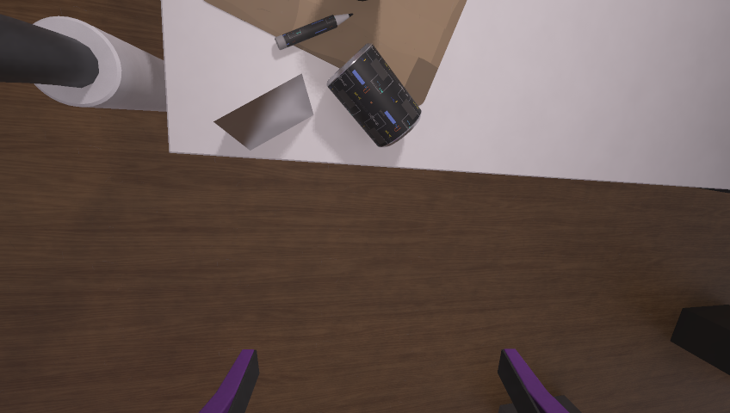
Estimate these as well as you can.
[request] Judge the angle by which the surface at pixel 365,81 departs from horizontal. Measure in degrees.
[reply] 9
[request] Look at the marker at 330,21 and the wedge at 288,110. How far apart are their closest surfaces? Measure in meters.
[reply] 0.04
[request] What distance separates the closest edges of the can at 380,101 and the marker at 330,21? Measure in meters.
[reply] 0.04
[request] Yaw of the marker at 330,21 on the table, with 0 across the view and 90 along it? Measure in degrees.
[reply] 22
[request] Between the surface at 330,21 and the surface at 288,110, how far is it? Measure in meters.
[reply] 0.13
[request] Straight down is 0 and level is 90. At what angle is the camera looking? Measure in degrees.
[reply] 21
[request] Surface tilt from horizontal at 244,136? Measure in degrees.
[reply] 68
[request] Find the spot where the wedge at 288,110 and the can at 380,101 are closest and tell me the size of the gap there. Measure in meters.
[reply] 0.03
